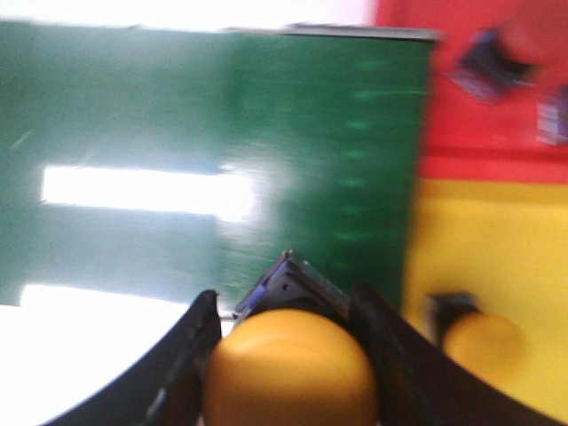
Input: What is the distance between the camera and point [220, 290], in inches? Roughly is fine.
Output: Somewhere near 9 inches.
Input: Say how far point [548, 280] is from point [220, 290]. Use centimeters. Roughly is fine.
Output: Around 22 centimeters.
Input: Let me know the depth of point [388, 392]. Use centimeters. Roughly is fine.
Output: 8 centimeters or so.
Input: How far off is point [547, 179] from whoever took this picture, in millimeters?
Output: 260 millimeters or so.
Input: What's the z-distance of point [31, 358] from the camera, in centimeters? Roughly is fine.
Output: About 30 centimeters from the camera.
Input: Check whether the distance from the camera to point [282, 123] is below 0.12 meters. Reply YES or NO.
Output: NO
